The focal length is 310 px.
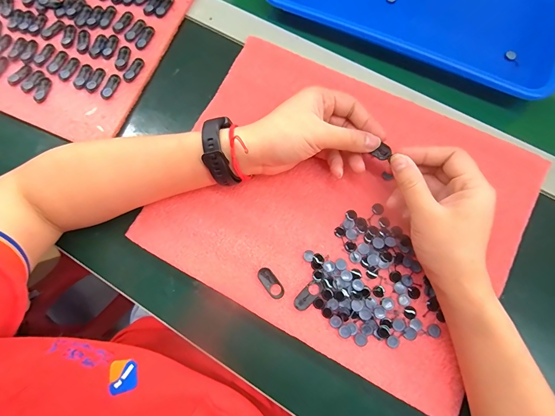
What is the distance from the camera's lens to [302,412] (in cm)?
27.7

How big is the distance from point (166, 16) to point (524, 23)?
423 mm

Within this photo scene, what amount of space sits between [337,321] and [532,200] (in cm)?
22.1

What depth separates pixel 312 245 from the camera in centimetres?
30.1

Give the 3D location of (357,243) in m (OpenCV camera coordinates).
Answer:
(0.077, 0.034, 0.298)

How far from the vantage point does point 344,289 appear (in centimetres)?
28.6

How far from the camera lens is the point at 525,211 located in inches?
11.71

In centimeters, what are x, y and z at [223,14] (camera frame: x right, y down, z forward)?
(-6.5, -23.5, 37.7)

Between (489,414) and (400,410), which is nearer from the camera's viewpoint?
(489,414)

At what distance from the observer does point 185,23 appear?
382 mm

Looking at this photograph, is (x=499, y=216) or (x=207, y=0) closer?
(x=499, y=216)

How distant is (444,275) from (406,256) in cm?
5.6

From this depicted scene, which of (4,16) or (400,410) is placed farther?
(4,16)

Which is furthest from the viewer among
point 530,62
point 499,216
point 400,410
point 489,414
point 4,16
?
point 4,16

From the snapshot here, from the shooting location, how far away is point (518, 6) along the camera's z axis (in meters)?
0.37

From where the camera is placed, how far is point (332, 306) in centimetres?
28.4

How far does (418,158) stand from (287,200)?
0.413ft

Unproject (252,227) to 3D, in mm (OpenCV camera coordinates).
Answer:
(-25, 20, 308)

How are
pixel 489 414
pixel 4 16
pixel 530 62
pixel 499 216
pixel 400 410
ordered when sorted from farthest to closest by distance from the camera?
pixel 4 16
pixel 530 62
pixel 499 216
pixel 400 410
pixel 489 414

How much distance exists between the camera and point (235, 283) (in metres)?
0.29

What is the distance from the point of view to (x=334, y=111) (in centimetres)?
29.1

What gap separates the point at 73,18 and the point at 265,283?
1.301ft

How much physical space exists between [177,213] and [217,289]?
0.285 feet
